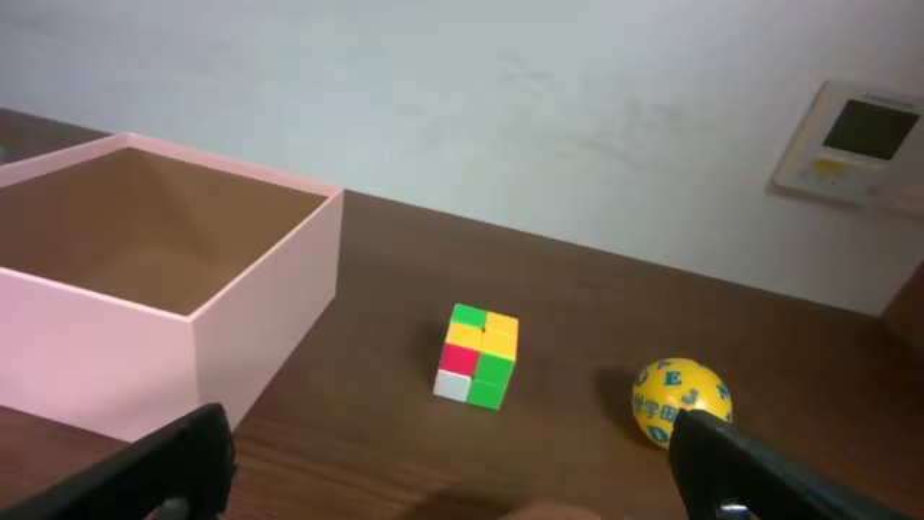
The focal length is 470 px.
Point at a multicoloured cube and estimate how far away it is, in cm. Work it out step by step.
Pixel: (480, 348)
Endpoints: (467, 401), (489, 313)
Span in the image = √((489 − 467)² + (401 − 313)²) = 91 px
True span ≈ 6.5 cm
Depth = focal length × true span ÷ span in the image = 470 × 6.5 ÷ 91 = 33.6 cm
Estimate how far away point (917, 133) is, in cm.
52.0
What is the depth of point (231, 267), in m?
0.42
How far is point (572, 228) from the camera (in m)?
0.62
